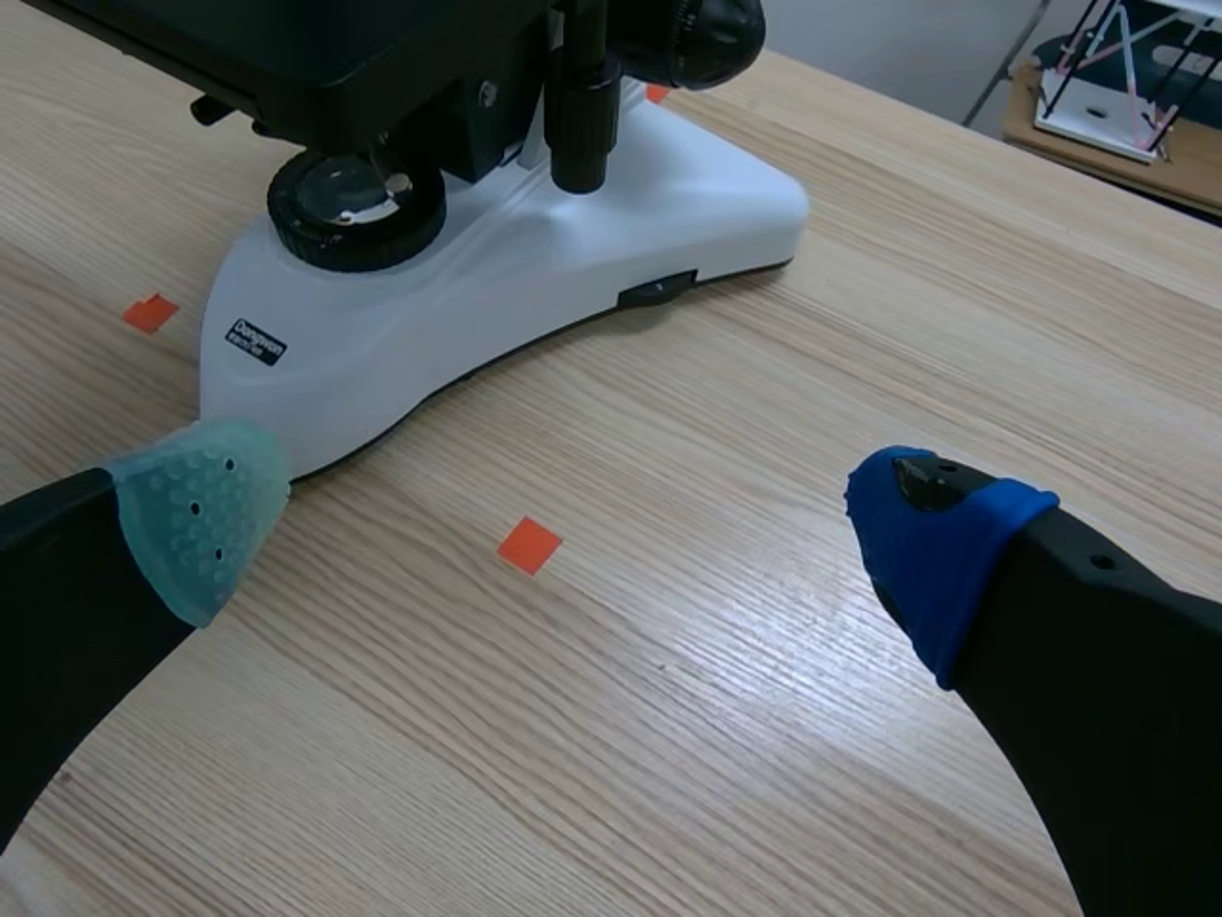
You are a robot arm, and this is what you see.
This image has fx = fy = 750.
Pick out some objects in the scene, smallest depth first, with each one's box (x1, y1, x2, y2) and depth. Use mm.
orange tape square: [498, 518, 563, 575]; 301 mm
orange tape square: [122, 294, 179, 334]; 345 mm

